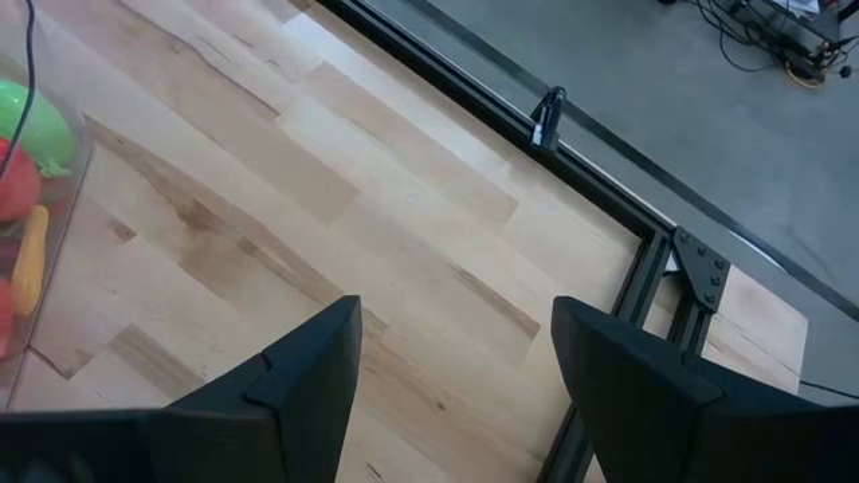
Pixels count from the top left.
Would the hand remain short of the red pepper at <22, 180> following a 10 centimetres forward move along its axis? yes
sideways and vertical correction to aim the gripper at the lime-green fruit? Give it in centimeters. 27.0 centimetres left / 1.7 centimetres up
Could you tell me how far to the left or right the red pepper at <22, 180> is from the fingers? Give it in centimeters. 24.5 centimetres left
